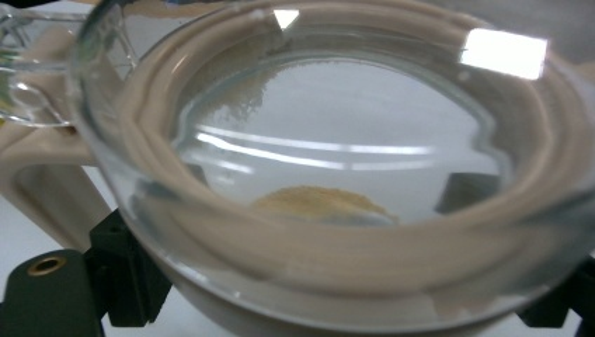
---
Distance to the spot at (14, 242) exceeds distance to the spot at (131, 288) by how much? roughly 10 centimetres
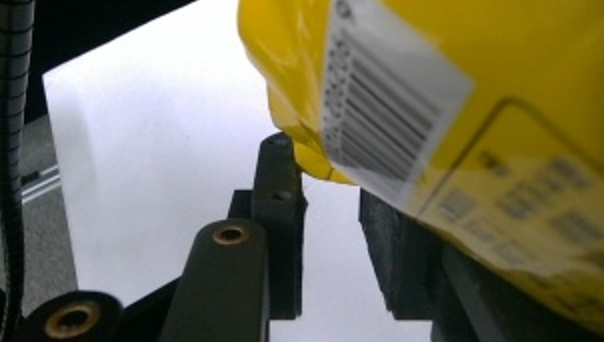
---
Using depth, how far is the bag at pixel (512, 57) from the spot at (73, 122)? roughly 33 centimetres
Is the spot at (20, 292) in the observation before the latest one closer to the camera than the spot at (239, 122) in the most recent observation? yes
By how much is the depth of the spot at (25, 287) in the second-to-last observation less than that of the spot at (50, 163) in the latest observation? 117 centimetres
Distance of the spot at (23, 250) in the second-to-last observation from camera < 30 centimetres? yes
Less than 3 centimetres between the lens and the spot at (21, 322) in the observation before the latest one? no
